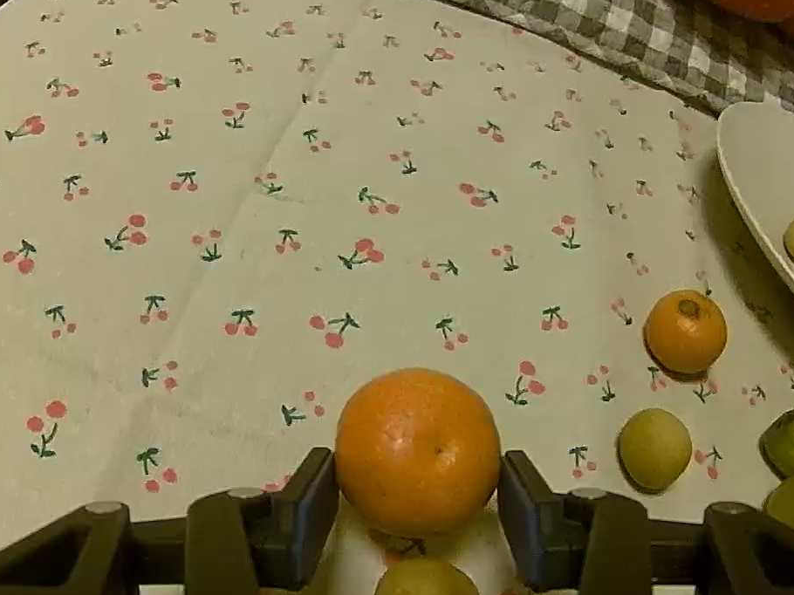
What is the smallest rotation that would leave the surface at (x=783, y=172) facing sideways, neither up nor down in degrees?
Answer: 64°
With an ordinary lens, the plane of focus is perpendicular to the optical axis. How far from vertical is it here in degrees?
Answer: 51°
